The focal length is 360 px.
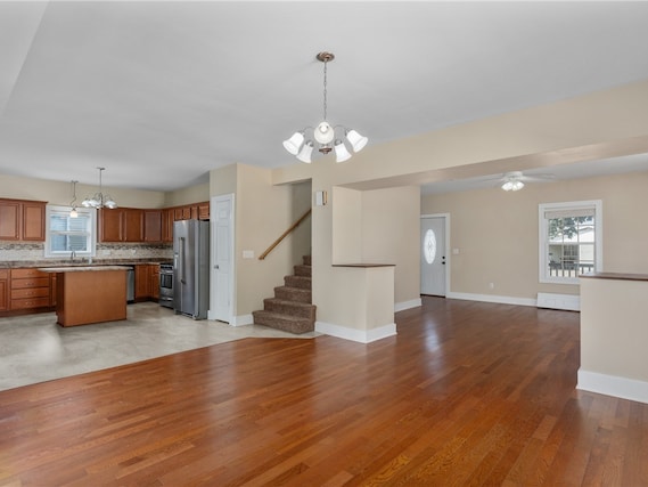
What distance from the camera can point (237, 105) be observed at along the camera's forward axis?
3.45 metres

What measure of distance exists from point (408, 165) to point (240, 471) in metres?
3.52

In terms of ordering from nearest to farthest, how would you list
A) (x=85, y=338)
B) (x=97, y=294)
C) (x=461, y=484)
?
(x=461, y=484) < (x=85, y=338) < (x=97, y=294)

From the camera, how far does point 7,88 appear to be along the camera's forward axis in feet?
8.25

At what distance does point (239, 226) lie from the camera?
229 inches

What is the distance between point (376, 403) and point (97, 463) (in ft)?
6.32

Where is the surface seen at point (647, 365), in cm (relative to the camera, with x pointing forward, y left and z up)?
(299, -263, -99)

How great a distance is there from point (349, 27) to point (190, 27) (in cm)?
96

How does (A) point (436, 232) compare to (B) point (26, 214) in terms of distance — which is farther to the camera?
(A) point (436, 232)

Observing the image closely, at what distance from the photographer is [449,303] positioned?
785 centimetres

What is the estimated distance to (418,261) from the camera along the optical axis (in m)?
7.69

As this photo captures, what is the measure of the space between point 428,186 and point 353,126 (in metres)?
4.48

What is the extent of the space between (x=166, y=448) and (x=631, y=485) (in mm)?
2615

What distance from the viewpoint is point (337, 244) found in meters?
5.28

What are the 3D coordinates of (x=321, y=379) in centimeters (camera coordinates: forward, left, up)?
(345, 2, -129)

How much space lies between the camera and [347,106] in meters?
3.45

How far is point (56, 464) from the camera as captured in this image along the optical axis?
2057 millimetres

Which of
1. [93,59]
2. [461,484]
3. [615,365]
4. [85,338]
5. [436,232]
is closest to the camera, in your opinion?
[461,484]

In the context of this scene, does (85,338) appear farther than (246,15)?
Yes

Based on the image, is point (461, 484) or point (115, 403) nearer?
point (461, 484)

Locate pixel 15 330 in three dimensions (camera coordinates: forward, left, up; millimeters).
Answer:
(5344, 4605, -1289)

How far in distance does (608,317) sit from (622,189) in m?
4.72

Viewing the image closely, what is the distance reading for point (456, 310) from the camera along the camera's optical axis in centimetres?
704
